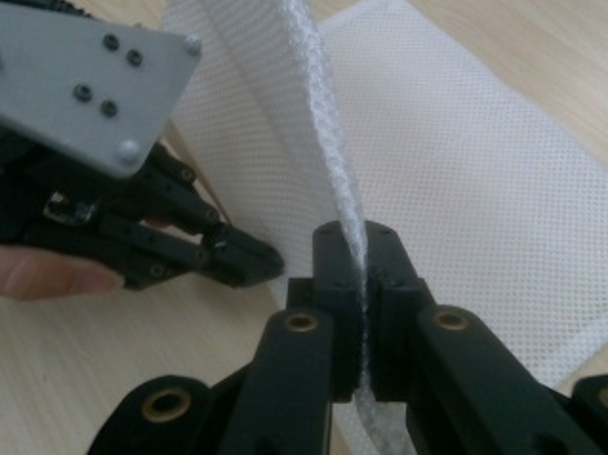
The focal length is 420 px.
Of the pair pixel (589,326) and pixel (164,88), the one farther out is pixel (589,326).
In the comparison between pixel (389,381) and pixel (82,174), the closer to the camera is pixel (389,381).
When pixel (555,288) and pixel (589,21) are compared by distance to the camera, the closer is pixel (555,288).
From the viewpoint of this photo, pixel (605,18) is 30.9 cm away.
